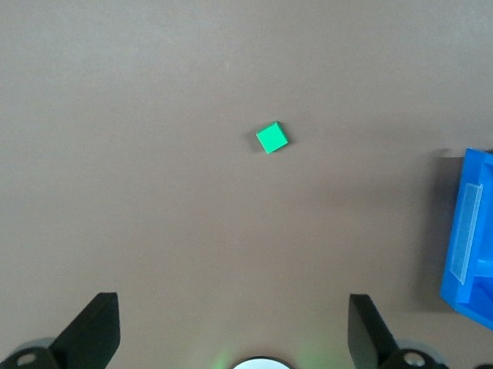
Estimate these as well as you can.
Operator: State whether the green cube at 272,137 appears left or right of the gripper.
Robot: right
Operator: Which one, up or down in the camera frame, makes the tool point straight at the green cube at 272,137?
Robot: up
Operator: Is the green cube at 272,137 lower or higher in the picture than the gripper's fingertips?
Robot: higher
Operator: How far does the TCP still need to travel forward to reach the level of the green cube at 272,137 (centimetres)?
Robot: 43.4 centimetres
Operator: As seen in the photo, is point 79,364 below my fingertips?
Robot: yes
